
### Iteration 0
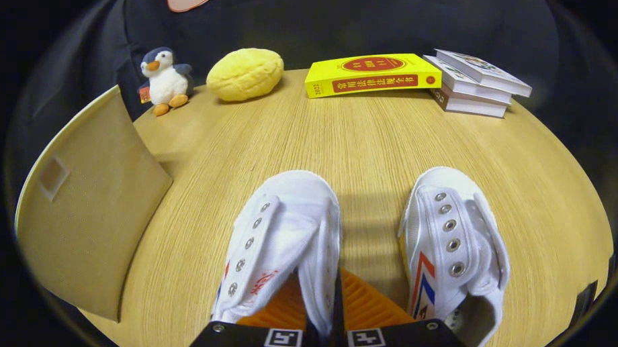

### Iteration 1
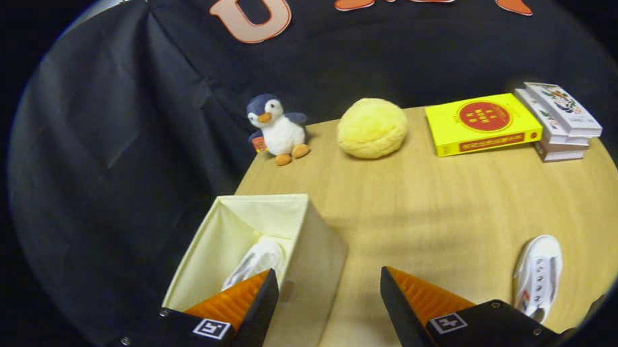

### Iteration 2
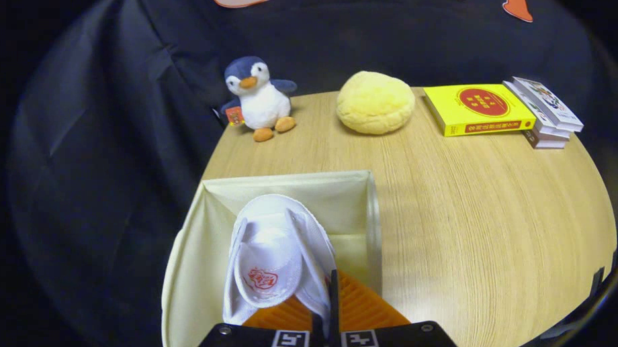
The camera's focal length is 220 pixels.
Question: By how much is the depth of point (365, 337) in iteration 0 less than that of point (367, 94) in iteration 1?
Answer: 59.2 cm

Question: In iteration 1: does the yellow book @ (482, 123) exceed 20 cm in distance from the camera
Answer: yes

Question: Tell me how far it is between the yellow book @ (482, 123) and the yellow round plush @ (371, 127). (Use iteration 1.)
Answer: 25.4 cm

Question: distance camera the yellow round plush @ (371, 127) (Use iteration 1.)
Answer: 42.5 cm

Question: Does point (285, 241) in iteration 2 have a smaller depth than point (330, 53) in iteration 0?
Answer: yes

